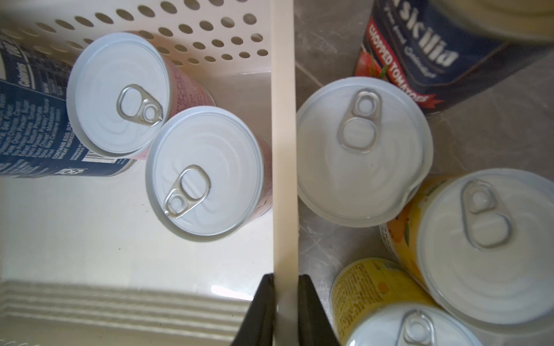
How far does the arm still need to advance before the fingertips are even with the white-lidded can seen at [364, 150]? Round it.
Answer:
Approx. 0.03 m.
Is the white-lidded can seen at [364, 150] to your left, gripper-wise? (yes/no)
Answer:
No.
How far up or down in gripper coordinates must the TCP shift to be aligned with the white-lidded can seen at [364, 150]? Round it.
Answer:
0.05 m up.
